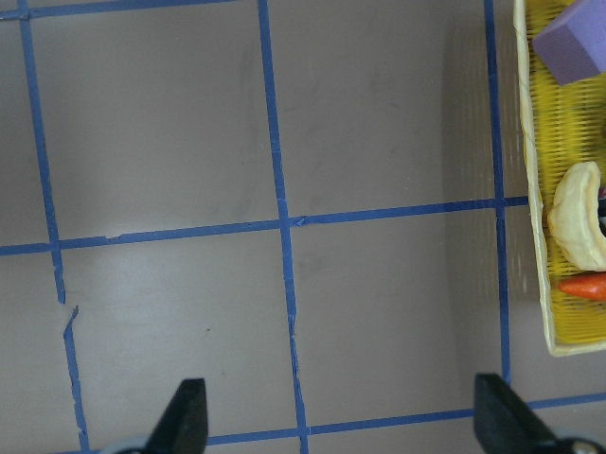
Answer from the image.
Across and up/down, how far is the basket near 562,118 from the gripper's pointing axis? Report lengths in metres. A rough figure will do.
Right 0.26 m, up 0.14 m.
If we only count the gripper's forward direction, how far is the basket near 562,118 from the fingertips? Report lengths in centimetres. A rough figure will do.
33 cm.
